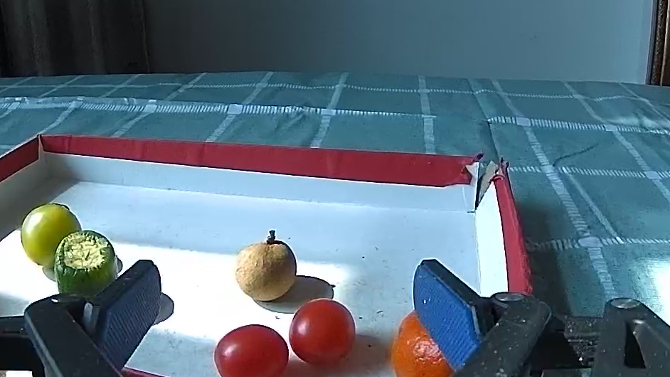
If a robot misplaced the smaller green tomato seen at x=49, y=232 onto the tan longan seen at x=267, y=271's location, which direction in the image fixes it, left or right? Format: JSON
=> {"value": "left"}
Which side of the smaller green tomato seen at x=49, y=232 is the small orange seen at x=419, y=355 not on, right or left? Format: JSON
=> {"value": "left"}
A point further along the ray from the tan longan seen at x=267, y=271 past the small orange seen at x=419, y=355 lies on which side of the small orange seen at x=419, y=355, left or right? Format: JSON
=> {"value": "right"}
